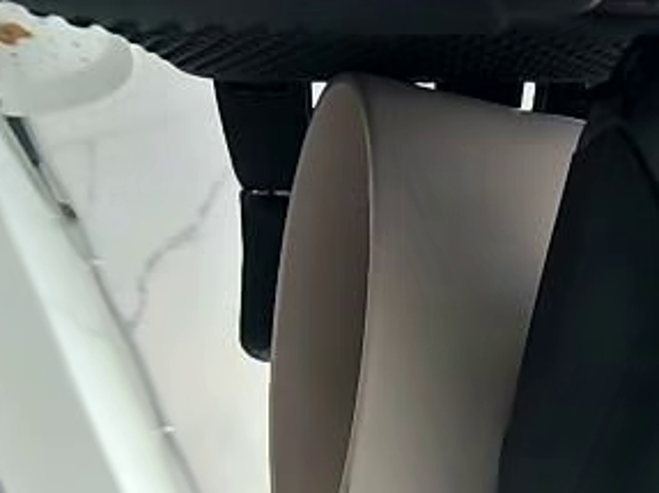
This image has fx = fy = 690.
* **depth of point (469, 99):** 11.1 centimetres
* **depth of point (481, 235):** 9.6 centimetres
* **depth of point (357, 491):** 9.6 centimetres
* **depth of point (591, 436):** 6.6 centimetres
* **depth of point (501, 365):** 9.3 centimetres
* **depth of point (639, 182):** 5.7 centimetres
